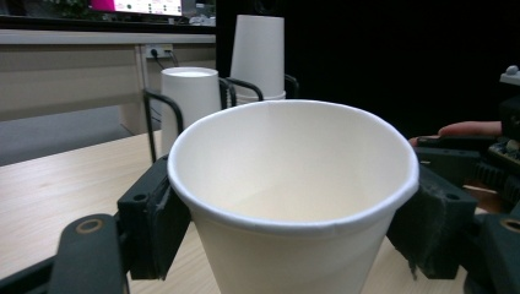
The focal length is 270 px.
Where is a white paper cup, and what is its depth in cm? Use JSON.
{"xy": [294, 202], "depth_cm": 13.0}
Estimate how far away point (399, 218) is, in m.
0.082
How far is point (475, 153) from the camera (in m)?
0.198
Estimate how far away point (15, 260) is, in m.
0.225
